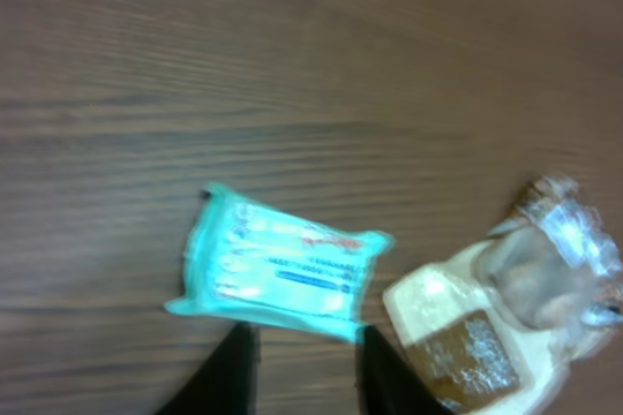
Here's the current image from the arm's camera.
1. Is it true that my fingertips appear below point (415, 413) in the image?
no
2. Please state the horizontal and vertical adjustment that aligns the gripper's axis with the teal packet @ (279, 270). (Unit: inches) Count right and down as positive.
[-1.0, 2.7]
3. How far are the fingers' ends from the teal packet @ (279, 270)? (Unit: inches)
6.0
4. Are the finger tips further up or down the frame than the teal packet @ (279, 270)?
down
